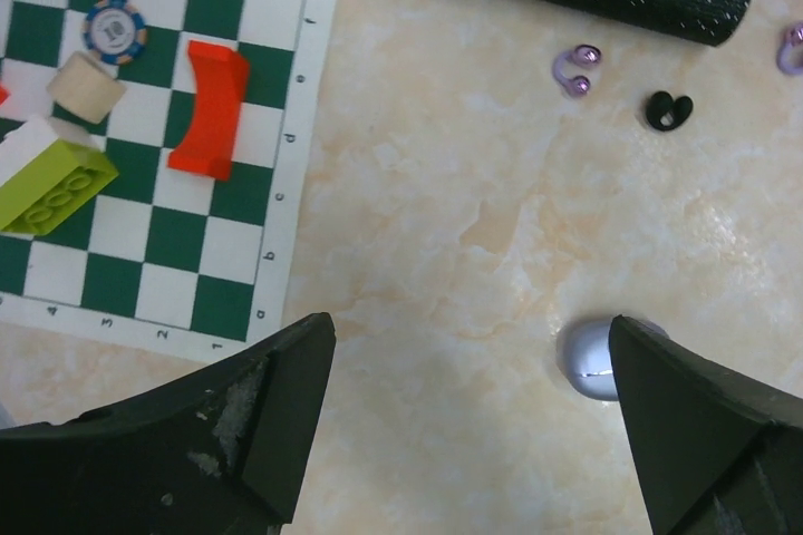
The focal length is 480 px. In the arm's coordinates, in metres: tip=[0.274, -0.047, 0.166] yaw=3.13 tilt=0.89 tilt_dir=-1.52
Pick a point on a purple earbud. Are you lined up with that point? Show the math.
Purple earbud: at (582, 56)
Going straight down, the gripper lands at: (484, 303)
Offset right in the image ≈ 0.057 m
Offset up in the image ≈ 0.146 m
Image right, in the arm's axes = (cos(yaw), sin(yaw)) = (cos(3.13), sin(3.13)) = (-1.000, 0.012)
Image up, in the arm's axes = (-sin(yaw), cos(yaw)) = (-0.012, -1.000)
Move = offset right · image right + offset up · image up = 0.057 · (-1.000, 0.012) + 0.146 · (-0.012, -1.000) = (-0.059, -0.145) m
Goal = tip + move = (0.274, -0.047) + (-0.059, -0.145) = (0.215, -0.192) m
Length of the move = √((-0.059)² + (-0.145)²) = 0.157 m
Lined up (within 0.02 m)? 0.157 ≥ 0.02, so no
